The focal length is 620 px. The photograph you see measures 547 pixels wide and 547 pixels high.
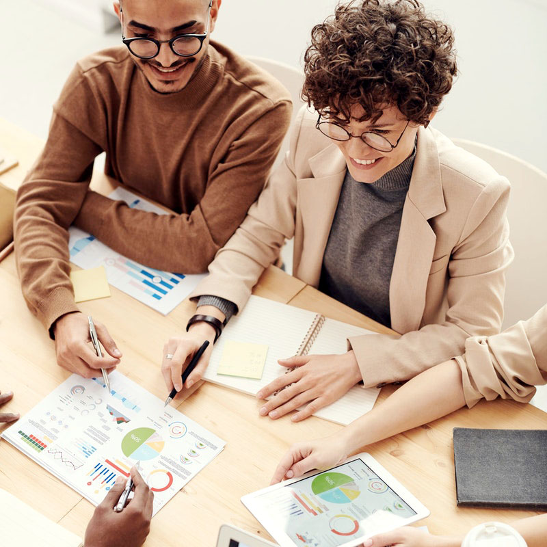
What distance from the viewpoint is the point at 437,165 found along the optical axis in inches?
54.0

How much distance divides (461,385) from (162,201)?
1038 millimetres

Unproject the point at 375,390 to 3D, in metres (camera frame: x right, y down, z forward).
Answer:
(0.23, 0.26, 1.39)

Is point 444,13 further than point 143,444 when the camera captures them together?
Yes

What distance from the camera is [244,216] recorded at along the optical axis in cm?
165

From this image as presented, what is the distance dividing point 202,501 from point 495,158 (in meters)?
1.13

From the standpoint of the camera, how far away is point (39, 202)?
1618 millimetres

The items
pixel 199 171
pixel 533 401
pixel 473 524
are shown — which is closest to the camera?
pixel 473 524

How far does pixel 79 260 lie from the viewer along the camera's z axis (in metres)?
1.63

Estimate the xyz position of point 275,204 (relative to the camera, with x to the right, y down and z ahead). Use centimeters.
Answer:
(1, -18, 160)

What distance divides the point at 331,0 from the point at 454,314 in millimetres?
1733

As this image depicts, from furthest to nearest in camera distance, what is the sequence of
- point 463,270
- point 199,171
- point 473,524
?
1. point 199,171
2. point 463,270
3. point 473,524

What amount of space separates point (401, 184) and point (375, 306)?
39cm

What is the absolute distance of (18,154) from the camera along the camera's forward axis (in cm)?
188

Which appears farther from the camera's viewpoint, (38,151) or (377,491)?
(38,151)

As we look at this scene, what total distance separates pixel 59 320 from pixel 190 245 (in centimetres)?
37

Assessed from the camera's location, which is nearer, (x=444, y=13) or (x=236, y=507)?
(x=236, y=507)

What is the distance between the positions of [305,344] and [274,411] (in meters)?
0.20

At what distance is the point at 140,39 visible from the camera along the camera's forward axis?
1.41 metres

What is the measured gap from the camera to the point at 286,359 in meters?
1.41

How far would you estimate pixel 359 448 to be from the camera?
127 centimetres

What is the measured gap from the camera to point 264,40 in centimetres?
299

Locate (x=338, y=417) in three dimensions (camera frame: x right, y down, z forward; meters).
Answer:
(0.14, 0.31, 1.32)
